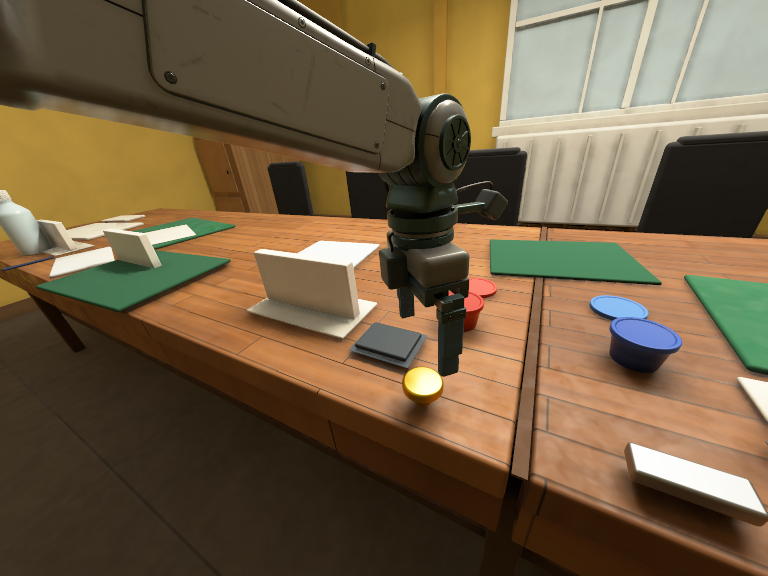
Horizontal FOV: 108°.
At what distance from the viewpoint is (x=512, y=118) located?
2.772 meters

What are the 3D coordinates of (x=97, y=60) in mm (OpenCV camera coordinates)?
(-100, -80, 98)

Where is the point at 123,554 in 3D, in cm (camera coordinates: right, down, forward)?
(-82.9, 84.8, 89.2)

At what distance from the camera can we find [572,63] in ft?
7.911

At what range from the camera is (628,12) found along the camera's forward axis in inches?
84.67

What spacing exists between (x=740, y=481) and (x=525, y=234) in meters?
0.850

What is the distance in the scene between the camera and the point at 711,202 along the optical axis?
1.370 meters

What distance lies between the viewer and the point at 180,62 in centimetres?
11.2

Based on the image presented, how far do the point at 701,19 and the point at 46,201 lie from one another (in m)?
5.411

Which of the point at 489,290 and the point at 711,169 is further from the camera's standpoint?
the point at 711,169

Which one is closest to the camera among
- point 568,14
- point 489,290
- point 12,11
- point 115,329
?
point 12,11

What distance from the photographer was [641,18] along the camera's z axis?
84.04 inches

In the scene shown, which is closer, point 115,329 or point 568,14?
point 115,329

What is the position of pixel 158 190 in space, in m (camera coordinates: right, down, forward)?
(-2.584, -1.117, 3.211)

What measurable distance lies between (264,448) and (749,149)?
248.2 centimetres

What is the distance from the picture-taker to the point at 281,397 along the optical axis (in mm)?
499

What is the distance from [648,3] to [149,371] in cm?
425.3

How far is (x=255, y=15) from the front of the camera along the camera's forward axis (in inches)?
4.90

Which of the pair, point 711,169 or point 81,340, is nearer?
point 711,169

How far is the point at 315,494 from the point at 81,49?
1230 mm

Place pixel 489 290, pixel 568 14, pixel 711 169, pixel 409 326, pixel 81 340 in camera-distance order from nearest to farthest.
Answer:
1. pixel 409 326
2. pixel 489 290
3. pixel 711 169
4. pixel 81 340
5. pixel 568 14

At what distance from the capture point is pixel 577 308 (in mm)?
575

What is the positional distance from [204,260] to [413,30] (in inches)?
133.31
